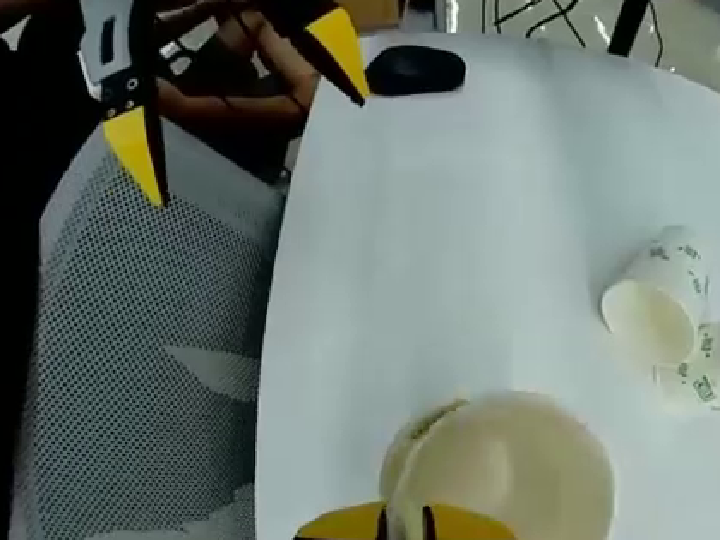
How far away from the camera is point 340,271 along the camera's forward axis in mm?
268

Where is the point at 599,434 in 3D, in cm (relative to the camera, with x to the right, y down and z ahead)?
(16.0, 10.6, 18.5)

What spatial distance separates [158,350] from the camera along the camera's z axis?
0.769ft

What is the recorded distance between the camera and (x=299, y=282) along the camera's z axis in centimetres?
27.1

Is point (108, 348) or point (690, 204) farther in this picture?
point (690, 204)

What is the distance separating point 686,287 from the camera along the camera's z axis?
5.91 inches

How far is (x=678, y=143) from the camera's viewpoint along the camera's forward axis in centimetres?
25.9

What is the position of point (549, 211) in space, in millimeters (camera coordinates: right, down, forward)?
(146, -51, 254)

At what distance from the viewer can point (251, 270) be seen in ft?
0.997

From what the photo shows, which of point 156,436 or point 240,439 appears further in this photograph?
point 240,439

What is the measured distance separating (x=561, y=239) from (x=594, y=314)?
6.3cm

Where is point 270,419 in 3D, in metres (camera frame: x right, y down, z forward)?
(-0.067, 0.104, 0.236)

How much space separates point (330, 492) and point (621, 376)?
0.222m

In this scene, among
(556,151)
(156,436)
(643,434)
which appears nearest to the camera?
(643,434)

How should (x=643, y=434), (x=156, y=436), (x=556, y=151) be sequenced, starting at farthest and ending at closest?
1. (x=556, y=151)
2. (x=156, y=436)
3. (x=643, y=434)

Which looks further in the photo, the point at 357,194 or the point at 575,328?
the point at 357,194

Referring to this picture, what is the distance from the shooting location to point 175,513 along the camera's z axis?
0.688 ft

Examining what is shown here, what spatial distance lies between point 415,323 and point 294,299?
0.302ft

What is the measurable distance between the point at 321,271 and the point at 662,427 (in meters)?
0.285

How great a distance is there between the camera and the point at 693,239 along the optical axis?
170mm

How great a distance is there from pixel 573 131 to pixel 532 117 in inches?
1.63

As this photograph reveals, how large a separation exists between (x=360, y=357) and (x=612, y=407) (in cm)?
18.3

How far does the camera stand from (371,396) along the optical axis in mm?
228
